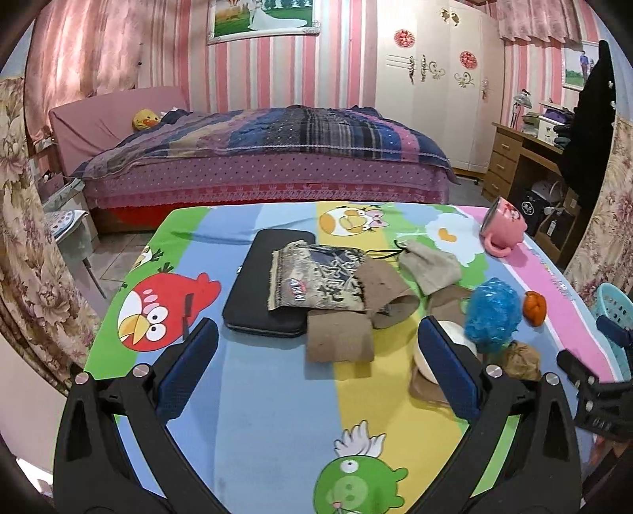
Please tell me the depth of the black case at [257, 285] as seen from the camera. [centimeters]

About 24.3cm

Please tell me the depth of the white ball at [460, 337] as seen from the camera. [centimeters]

About 17.8cm

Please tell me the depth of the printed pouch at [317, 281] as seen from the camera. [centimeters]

About 22.9cm

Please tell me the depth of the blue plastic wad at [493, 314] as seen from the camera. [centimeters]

About 14.8cm

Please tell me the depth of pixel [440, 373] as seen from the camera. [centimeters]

About 8.2cm

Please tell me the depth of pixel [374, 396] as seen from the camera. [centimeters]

About 16.6cm

